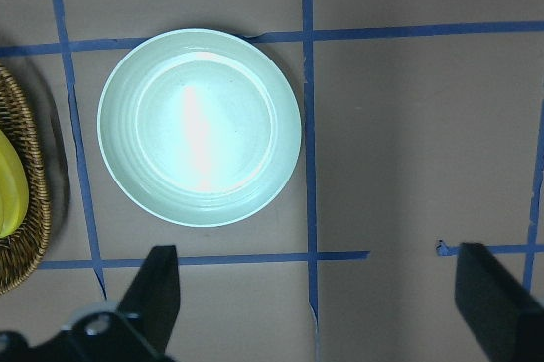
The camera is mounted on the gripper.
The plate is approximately 20 cm in width.
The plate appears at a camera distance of 47 cm.
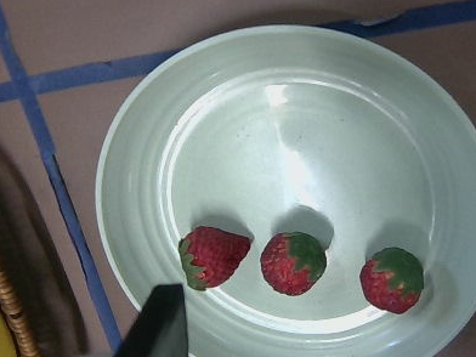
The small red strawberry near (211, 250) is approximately 3 cm in width.
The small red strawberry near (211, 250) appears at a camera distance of 28 cm.
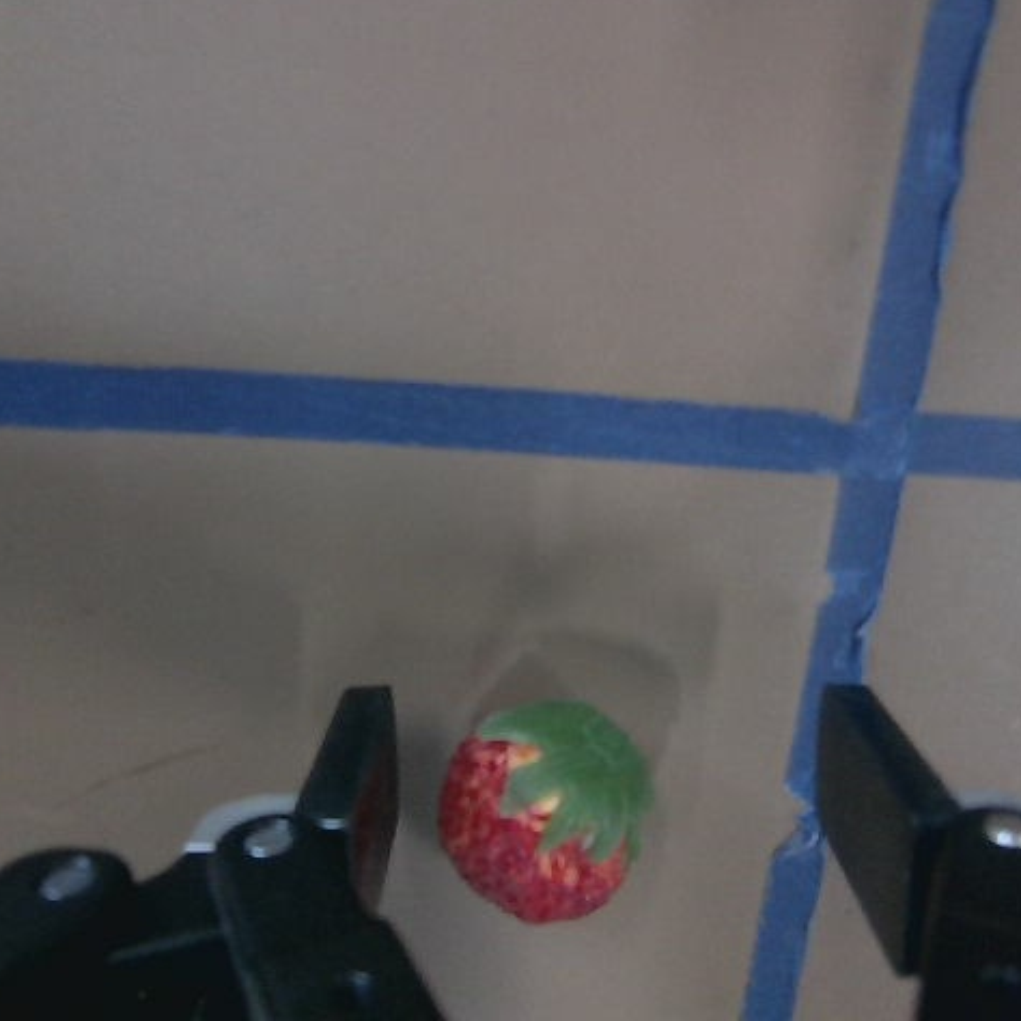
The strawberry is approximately 3 cm in width.
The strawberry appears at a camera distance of 14 cm.
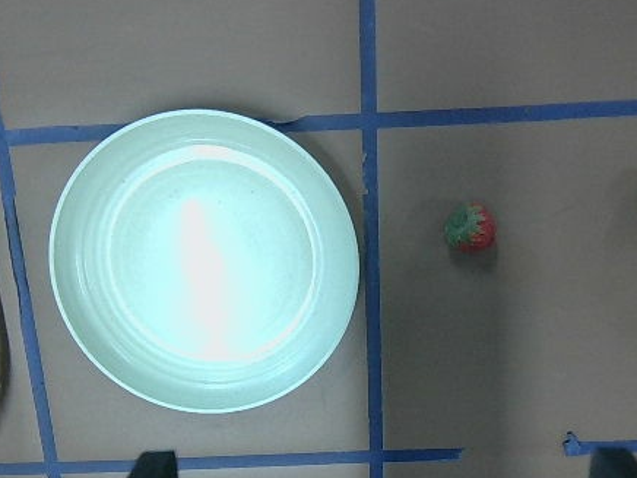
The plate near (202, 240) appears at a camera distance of 45 cm.
